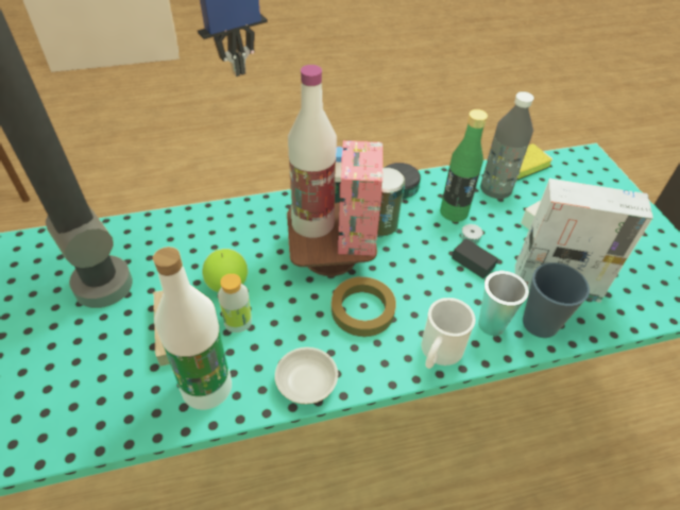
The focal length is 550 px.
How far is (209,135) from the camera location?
7.745ft

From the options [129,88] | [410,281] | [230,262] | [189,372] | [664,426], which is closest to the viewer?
[189,372]

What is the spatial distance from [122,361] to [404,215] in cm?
58.8

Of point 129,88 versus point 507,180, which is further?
point 129,88

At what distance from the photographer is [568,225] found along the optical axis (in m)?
0.870

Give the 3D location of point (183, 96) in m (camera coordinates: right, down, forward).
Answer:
(-0.725, -0.734, 2.555)

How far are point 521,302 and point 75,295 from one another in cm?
72.7

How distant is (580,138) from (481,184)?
150.5 centimetres

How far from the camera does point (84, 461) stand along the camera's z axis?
0.769m

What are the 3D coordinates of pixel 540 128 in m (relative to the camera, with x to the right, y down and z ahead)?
(0.893, -0.566, 2.464)

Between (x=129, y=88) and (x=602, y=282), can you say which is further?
(x=129, y=88)

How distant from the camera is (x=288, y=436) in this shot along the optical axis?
148.2cm

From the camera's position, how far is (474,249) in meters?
1.022

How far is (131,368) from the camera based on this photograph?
86.9 centimetres

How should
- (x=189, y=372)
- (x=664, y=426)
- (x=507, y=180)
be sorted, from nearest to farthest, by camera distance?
(x=189, y=372) < (x=507, y=180) < (x=664, y=426)

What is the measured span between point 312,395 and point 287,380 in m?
0.047

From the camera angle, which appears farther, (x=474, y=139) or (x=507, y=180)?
(x=507, y=180)

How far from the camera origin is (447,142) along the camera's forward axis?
7.783ft

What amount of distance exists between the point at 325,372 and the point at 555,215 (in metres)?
0.434

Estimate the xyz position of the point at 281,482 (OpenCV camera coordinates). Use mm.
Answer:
(-149, 577, 1400)

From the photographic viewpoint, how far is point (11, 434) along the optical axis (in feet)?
2.600

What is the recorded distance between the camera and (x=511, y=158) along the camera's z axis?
107.9 cm

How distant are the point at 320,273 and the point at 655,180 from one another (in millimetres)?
1840
